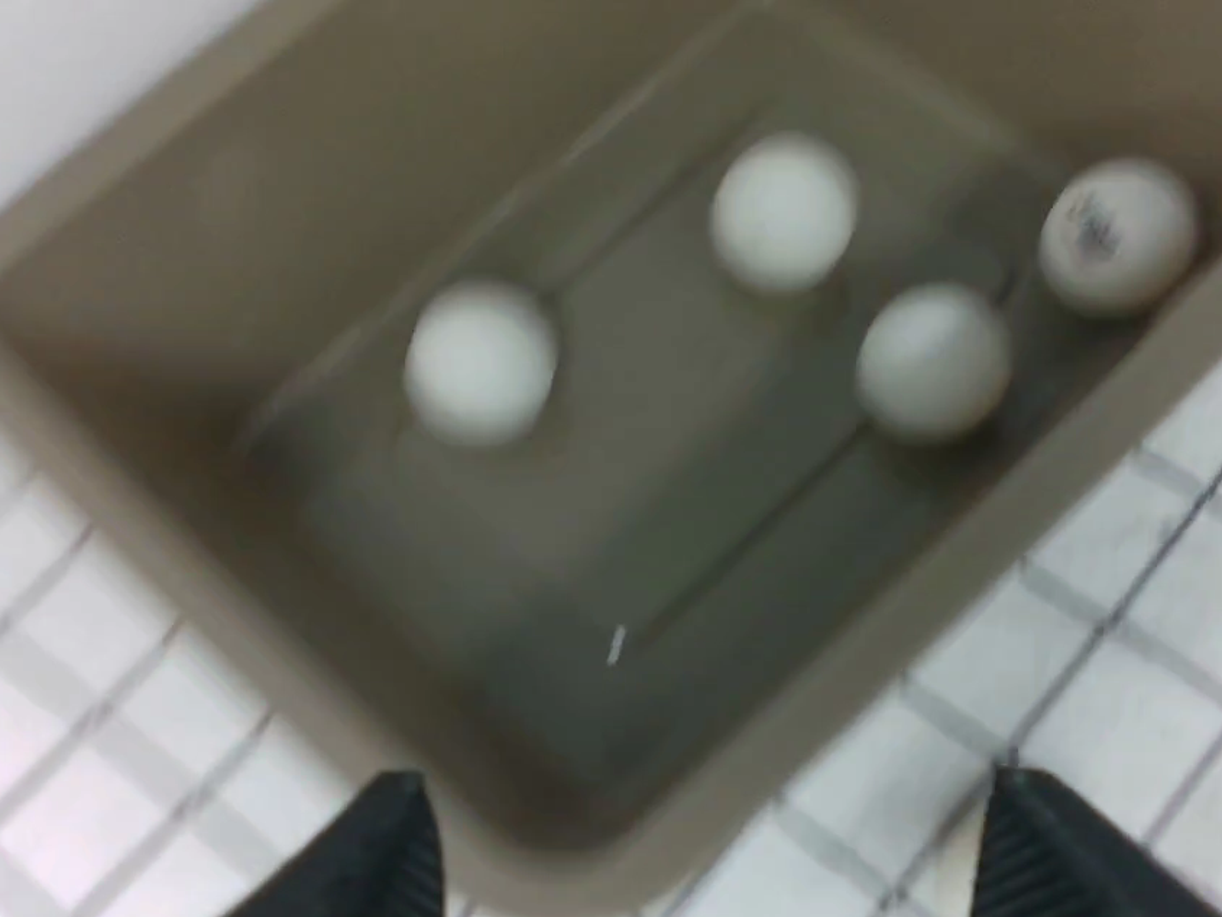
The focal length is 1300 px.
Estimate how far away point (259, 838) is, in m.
0.335
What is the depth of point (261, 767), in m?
0.342
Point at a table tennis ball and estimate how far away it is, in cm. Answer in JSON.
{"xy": [783, 214], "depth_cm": 35.4}
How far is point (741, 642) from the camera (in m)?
0.345
